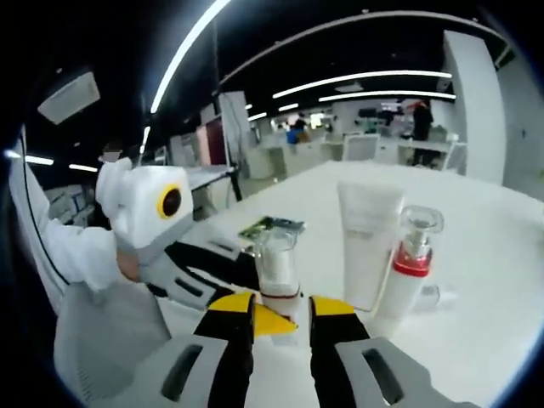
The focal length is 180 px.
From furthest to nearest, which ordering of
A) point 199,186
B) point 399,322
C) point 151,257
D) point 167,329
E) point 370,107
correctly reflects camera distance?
point 370,107 → point 199,186 → point 167,329 → point 399,322 → point 151,257

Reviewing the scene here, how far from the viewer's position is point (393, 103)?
2.74 m

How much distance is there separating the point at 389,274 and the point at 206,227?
56.1 cm

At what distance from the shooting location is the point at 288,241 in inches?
4.59

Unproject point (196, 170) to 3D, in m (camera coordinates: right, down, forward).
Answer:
(-0.494, -0.241, 0.924)

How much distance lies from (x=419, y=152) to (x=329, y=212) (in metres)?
3.00

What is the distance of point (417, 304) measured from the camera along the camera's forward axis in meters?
0.19

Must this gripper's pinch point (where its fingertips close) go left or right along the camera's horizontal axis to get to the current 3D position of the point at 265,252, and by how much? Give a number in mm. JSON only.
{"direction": "left", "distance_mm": 22}

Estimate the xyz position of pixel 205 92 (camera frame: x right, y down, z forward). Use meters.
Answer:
(-0.299, -0.462, 0.527)

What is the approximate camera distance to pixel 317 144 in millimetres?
2554

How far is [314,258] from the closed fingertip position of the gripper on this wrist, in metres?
0.23

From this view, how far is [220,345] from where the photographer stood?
0.175ft

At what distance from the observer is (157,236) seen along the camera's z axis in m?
0.11

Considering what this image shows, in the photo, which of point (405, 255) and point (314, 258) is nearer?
point (405, 255)

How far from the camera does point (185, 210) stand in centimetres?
14.0

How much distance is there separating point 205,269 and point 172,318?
205mm

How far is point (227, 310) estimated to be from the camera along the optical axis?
0.272ft

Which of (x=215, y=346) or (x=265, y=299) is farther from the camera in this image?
(x=265, y=299)

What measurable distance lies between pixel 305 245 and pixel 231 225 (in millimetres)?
264

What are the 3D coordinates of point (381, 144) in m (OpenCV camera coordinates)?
(1.301, -0.898, 2.010)

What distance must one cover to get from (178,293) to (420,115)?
4318 millimetres

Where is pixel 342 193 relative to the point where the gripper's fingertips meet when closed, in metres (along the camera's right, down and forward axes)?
(0.042, -0.072, 0.026)

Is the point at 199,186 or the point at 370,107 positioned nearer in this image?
the point at 199,186

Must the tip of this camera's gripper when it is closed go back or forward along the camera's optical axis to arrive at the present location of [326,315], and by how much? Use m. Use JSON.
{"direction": "back", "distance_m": 0.050}

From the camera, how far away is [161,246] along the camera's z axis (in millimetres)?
122

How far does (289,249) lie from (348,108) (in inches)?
165.96

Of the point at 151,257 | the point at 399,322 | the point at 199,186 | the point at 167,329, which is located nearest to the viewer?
the point at 151,257
